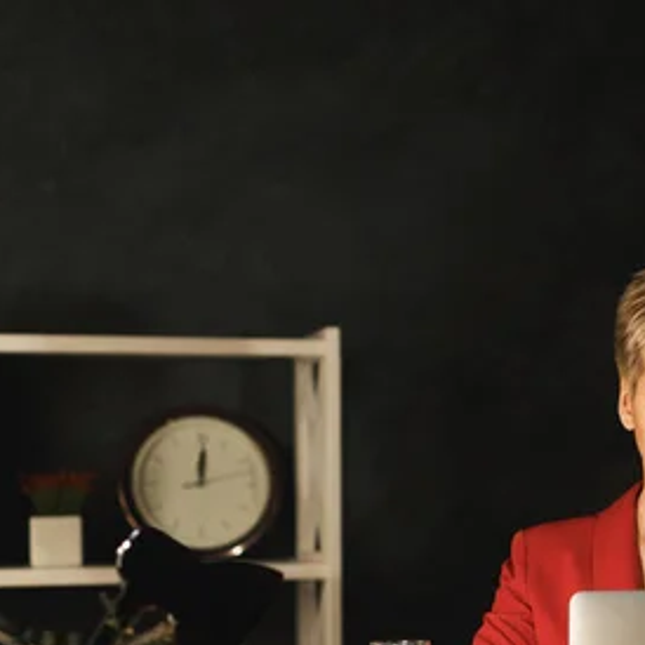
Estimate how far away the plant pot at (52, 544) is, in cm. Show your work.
Edge pixels: (28, 541), (83, 541)
Actual size ≈ 9.7 cm
Size in pixels = 83 − 28 = 55 px
Focal length ≈ 1850 px
Distance = focal length × actual size ÷ size in pixels = 1850 × 9.7 ÷ 55 = 326.3 cm
